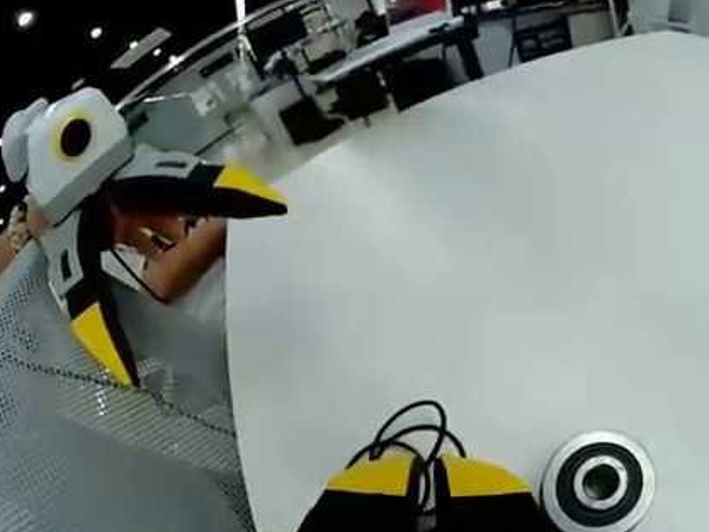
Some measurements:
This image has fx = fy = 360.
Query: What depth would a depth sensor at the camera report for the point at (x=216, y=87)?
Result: Approximately 401.1 centimetres.
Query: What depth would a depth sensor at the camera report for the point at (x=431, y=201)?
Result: Approximately 28.6 centimetres.
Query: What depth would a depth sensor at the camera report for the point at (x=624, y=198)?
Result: Approximately 19.1 centimetres.
